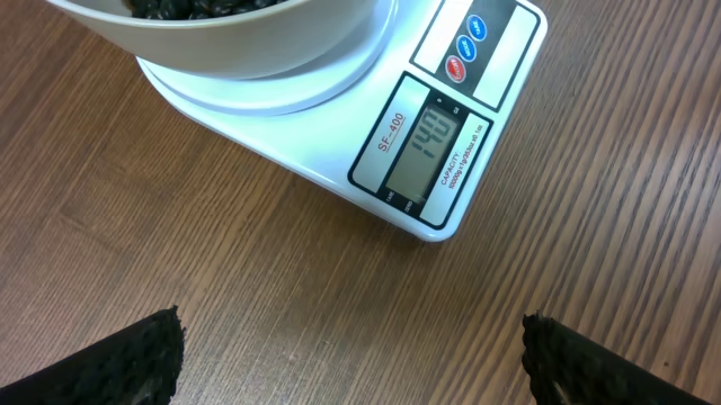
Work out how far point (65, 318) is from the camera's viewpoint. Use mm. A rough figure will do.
186mm
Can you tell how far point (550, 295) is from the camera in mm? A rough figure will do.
197mm
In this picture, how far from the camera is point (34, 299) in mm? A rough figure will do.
187mm
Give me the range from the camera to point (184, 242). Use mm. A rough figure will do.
195mm
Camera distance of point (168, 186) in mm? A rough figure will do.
200mm
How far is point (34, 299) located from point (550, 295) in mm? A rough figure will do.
272mm
